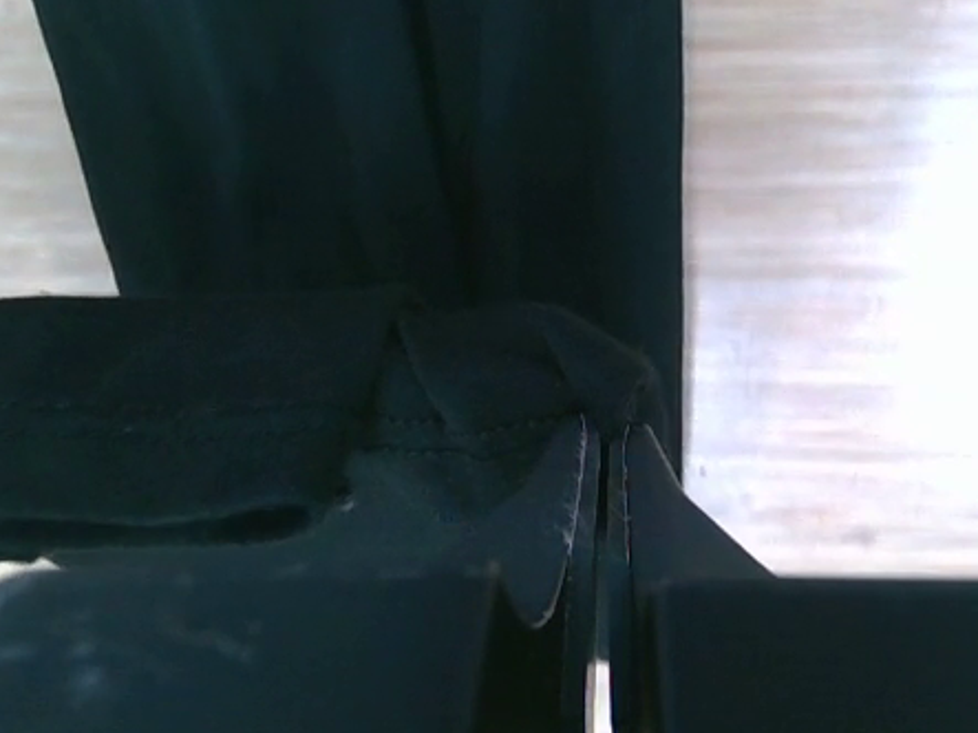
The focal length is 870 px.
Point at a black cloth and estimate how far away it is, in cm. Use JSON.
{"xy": [365, 38], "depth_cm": 20.7}
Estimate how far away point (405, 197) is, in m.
0.219
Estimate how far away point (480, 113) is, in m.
0.211
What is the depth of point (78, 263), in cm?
25.0
